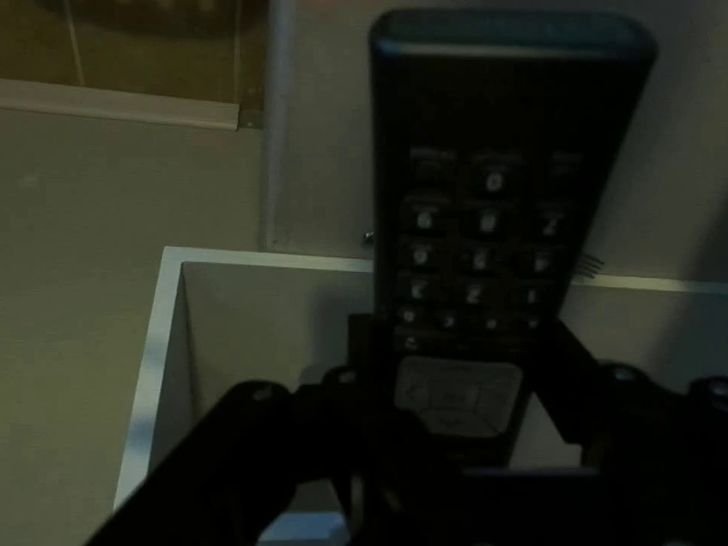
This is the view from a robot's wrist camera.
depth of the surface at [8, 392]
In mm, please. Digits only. 696
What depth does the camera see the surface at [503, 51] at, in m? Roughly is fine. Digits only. 0.09
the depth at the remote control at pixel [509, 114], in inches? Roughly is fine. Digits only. 4
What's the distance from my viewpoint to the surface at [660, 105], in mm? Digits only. 334
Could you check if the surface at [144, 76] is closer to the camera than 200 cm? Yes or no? yes
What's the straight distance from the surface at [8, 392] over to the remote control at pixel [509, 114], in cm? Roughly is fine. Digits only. 78
